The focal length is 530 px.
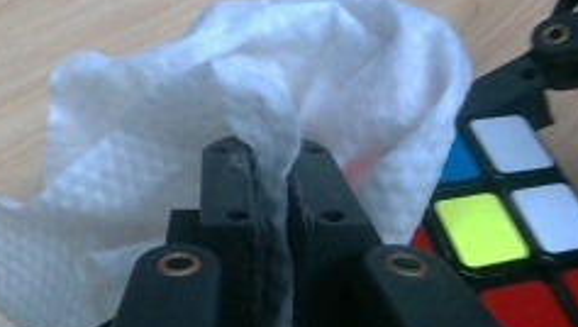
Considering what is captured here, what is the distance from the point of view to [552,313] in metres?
0.107

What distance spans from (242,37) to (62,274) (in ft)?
0.226

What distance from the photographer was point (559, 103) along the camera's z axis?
0.251m

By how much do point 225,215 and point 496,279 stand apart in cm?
6.2

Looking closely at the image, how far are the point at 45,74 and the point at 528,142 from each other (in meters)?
0.179

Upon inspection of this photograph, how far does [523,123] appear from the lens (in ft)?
0.440

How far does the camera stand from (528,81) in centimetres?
13.5

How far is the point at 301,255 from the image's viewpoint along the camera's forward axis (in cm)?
8.2

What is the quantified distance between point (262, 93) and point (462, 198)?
0.044 meters

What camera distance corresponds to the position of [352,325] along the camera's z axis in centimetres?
7.8

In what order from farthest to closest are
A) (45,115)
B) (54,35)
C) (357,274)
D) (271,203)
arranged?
(54,35)
(45,115)
(271,203)
(357,274)

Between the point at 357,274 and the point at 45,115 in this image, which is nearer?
the point at 357,274

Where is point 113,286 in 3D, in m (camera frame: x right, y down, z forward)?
(-0.037, 0.026, 0.108)

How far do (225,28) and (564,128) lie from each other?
191 mm

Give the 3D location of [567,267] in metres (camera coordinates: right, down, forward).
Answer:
(0.054, 0.020, 0.112)

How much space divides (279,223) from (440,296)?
1.39 inches

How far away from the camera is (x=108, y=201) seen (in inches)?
4.30

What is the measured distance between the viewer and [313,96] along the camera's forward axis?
11.0cm

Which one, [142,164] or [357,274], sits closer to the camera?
[357,274]

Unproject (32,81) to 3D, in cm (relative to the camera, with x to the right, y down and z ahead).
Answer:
(-10.6, -3.4, 20.6)

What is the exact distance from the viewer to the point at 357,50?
11.0 cm

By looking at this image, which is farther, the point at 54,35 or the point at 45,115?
the point at 54,35

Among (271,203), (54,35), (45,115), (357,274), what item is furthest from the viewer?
(54,35)
